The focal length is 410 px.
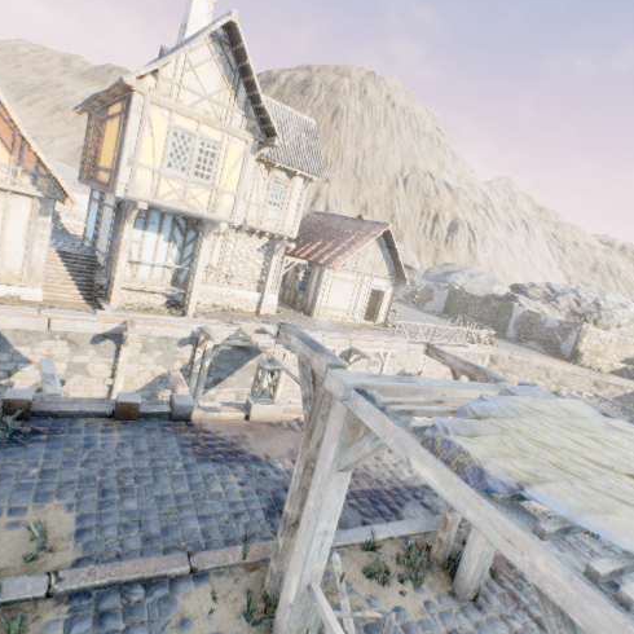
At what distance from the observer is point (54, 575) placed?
4.64 meters

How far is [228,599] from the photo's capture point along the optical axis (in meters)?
4.90

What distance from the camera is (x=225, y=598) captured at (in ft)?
16.1

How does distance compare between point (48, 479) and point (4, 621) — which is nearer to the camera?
point (4, 621)

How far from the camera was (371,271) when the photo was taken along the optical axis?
24259 mm

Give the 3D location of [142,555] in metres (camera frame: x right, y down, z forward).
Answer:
(-2.10, 2.88, 5.21)

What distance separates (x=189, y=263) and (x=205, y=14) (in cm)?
978

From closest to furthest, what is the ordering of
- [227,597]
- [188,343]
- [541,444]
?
[541,444] < [227,597] < [188,343]

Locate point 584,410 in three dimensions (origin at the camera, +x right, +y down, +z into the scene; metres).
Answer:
(3.02, 1.05, 4.60)

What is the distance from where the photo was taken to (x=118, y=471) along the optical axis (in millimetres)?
6605

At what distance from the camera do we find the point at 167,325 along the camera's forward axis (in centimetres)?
1461

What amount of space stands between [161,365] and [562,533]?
14419 mm

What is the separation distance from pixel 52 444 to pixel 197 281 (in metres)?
9.66

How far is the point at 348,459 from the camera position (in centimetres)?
382

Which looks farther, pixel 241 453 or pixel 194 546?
pixel 241 453

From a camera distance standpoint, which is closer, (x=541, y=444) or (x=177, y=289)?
(x=541, y=444)

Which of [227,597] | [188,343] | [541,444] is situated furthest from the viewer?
[188,343]

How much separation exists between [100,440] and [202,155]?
383 inches

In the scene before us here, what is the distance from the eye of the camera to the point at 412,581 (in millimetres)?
5721

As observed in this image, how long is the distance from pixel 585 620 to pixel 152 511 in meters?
5.51

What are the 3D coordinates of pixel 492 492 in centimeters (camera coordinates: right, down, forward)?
(104, 103, 244)

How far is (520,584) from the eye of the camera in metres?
6.27

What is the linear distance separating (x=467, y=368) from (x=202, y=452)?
4.87 metres
